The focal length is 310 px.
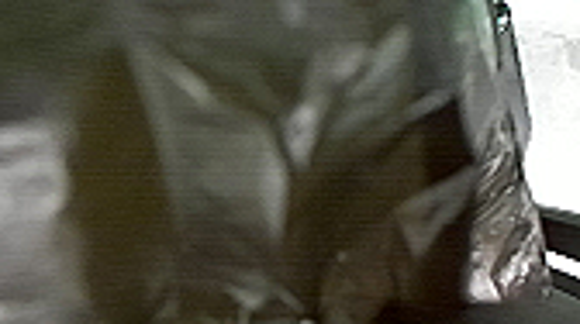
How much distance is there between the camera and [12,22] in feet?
0.290

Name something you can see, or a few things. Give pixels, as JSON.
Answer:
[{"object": "trash bag", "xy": [364, 191]}]

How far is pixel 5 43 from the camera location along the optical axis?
0.295ft
